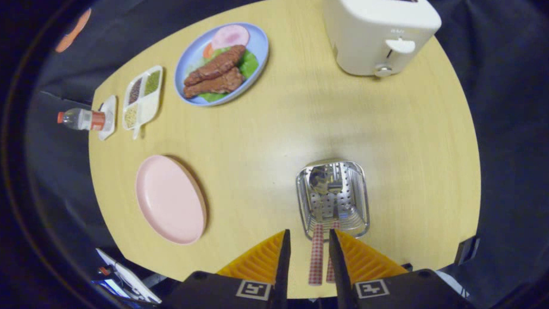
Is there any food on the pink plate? No, the pink plate is empty.
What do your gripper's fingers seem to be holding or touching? The red-and-white patterned handles of a utensil
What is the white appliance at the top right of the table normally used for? It is a toaster, normally used for toasting slices of bread.
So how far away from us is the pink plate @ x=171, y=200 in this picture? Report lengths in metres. 0.354 m
